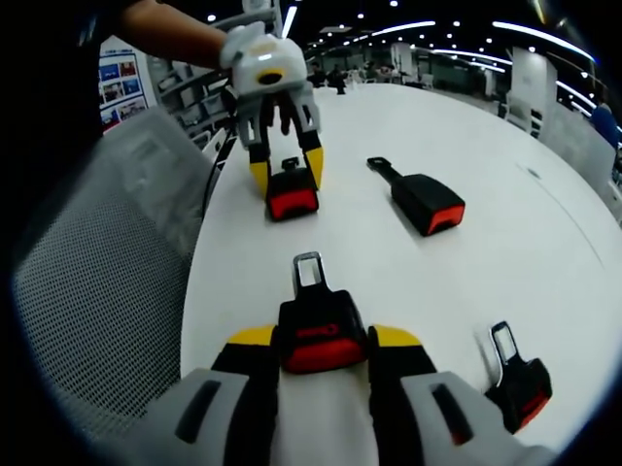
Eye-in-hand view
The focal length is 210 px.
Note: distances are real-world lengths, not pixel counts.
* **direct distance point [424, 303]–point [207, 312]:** 16.9 cm
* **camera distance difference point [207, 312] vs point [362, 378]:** 4.4 cm
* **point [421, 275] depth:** 14.4 cm
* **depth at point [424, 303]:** 12.9 cm
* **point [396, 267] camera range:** 15.3 cm
